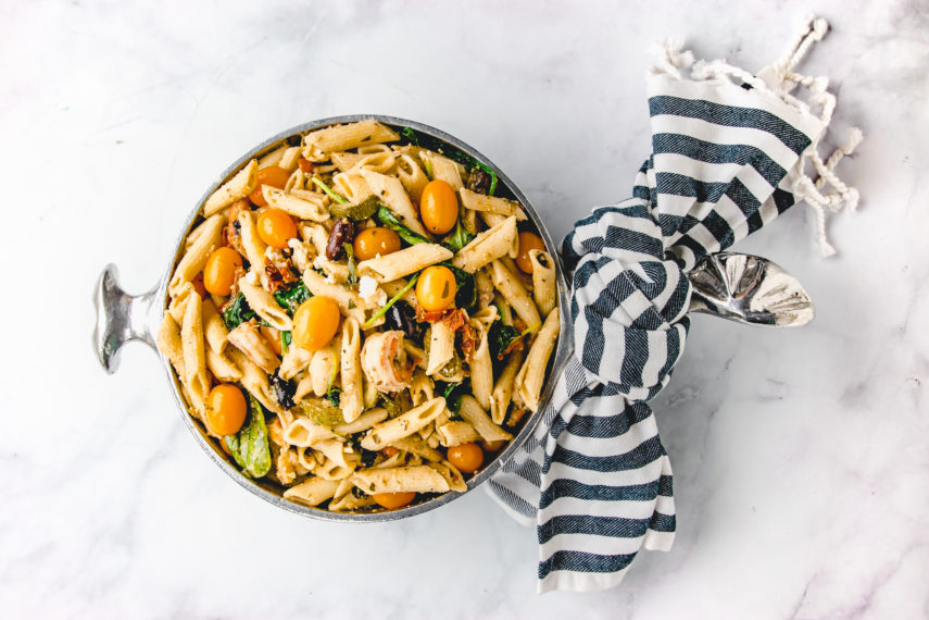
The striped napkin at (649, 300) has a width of 15 centimetres.
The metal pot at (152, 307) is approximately 22 centimetres in width.
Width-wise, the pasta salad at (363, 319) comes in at 21 centimetres.
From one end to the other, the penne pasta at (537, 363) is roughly 5 centimetres.
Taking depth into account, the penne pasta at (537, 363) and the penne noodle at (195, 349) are 19 centimetres apart.
